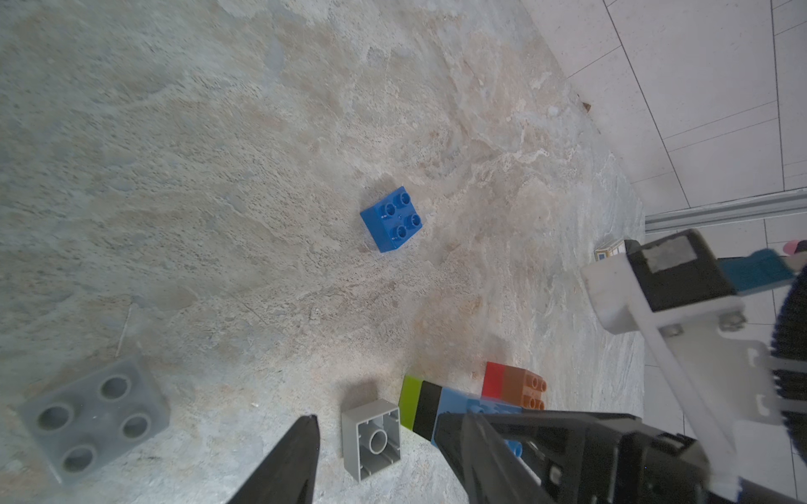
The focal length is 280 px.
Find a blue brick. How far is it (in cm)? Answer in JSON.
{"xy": [391, 219], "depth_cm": 18.9}
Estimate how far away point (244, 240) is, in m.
0.149
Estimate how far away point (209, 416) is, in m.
0.134
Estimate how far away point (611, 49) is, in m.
0.402
